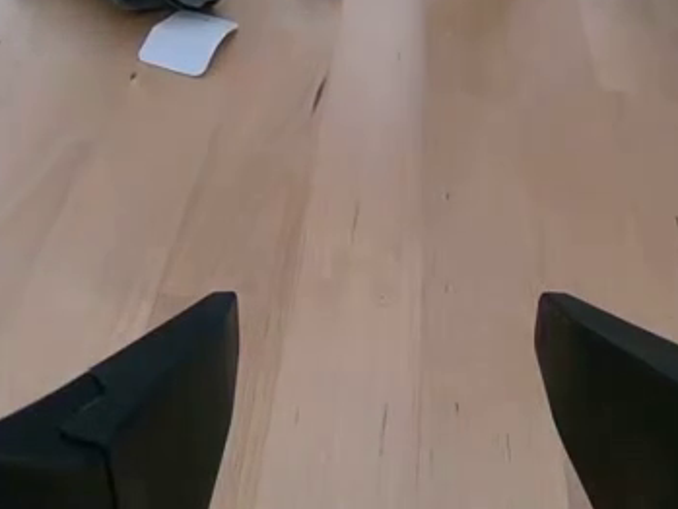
If the gripper were to line up with the white card tag, would it shift left or right?

left

How much higher or lower than the tool line is the white card tag, as seen by the wrist camera, in meters?

up 0.032 m

